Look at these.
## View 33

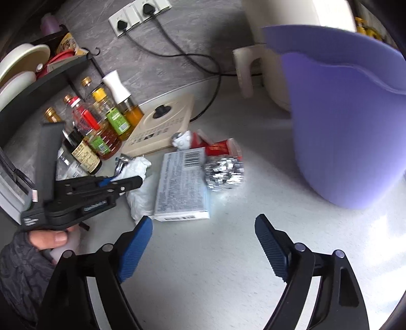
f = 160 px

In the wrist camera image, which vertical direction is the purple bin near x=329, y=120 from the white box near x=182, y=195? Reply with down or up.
up
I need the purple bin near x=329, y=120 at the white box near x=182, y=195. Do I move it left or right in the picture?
left
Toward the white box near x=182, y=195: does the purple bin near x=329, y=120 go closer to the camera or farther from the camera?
farther
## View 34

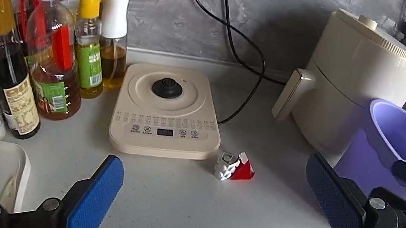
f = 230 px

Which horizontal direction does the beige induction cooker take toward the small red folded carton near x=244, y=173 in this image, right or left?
right
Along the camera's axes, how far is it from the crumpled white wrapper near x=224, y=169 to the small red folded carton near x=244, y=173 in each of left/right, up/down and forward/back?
right 3.0 centimeters / down 1.1 centimeters / forward 1.4 centimeters
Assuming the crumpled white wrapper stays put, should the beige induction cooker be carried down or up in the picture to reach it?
down
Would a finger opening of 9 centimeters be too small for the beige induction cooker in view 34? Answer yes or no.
yes
